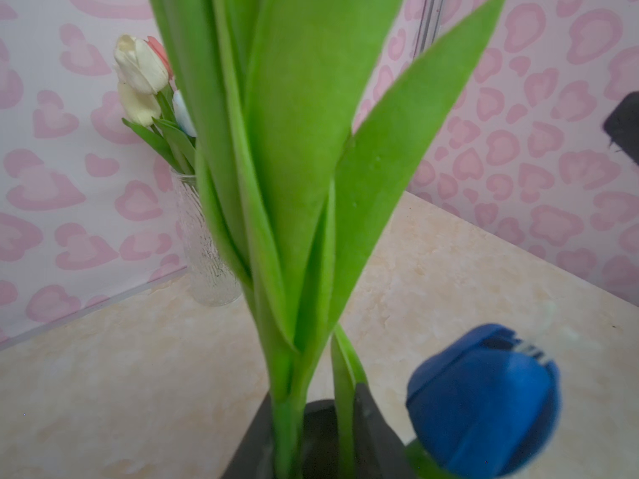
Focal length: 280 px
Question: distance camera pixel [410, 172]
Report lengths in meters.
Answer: roughly 0.070 m

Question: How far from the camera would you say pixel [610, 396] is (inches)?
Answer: roughly 14.3 in

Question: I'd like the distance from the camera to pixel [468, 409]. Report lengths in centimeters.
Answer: roughly 8.0 cm

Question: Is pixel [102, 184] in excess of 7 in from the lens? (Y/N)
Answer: Y

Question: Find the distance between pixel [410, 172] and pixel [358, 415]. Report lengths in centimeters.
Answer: roughly 6.4 cm

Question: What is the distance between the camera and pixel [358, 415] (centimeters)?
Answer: roughly 8.1 cm

